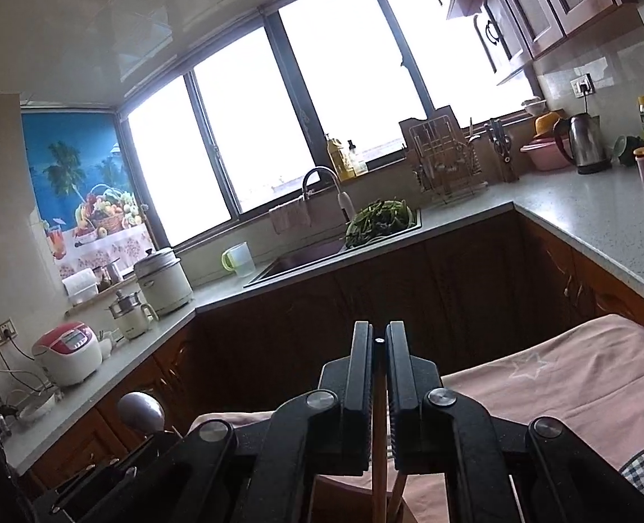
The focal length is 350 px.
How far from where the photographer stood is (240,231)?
2.01 meters

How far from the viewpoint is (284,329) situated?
4.760 feet

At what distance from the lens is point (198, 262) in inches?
85.70

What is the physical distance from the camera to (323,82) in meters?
1.84

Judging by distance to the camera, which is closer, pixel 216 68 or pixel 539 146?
pixel 539 146

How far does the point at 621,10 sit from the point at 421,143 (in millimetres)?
1074

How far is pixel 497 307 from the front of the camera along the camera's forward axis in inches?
46.75

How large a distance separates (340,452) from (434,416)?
24 mm

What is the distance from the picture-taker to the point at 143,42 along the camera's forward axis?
5.113 feet

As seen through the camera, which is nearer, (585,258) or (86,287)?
(585,258)

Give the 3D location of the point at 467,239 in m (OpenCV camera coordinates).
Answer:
(0.510, -0.075, 1.145)

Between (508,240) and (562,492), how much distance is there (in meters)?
1.23

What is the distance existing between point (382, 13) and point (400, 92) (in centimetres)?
52.1

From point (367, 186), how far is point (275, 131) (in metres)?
0.71

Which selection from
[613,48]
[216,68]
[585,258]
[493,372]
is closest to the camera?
[493,372]

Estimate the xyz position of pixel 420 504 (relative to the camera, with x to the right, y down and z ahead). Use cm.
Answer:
(9.3, 26.5, 29.5)

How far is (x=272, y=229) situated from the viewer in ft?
6.35

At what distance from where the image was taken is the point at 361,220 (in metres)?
1.53

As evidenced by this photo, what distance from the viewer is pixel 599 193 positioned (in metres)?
0.73

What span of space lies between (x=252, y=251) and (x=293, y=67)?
1.12 meters

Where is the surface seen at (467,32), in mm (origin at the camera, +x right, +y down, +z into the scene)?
(771, -1285, 1495)

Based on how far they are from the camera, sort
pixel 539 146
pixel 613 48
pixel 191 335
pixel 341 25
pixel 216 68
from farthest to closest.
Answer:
pixel 216 68 > pixel 341 25 > pixel 191 335 > pixel 539 146 > pixel 613 48
